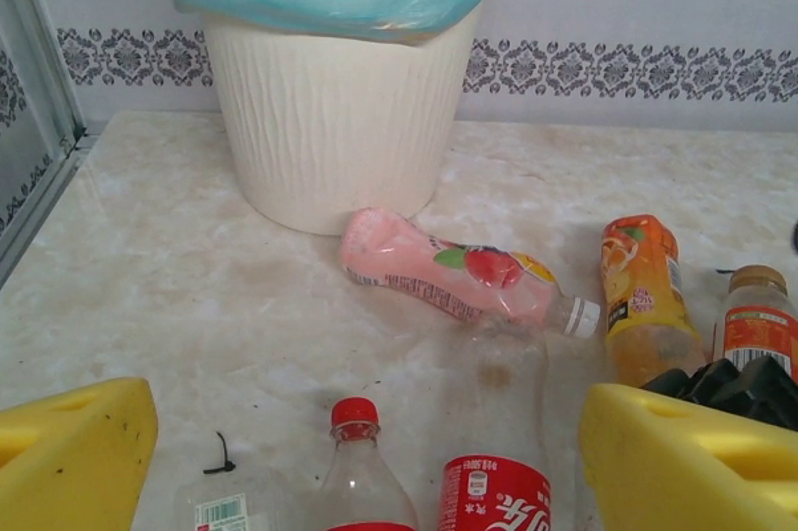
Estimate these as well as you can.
Which sits closer to the frame's left border: the pink bottle seen at column 440, row 272 or the orange bottle seen at column 641, row 294?
the pink bottle

With x increasing toward the image's left edge, which of the brown-capped bottle seen at column 757, row 339 or the pink bottle seen at column 440, row 272 has the larger x?
the pink bottle

If each half of the frame held a separate inventory, which half's inventory, left or right, would contain the orange bottle seen at column 641, row 294?
right

In a mirror-image copy of this photo, is the red cap seen at column 355, row 412 to the right or left of the brown-capped bottle seen at column 757, row 339?
right

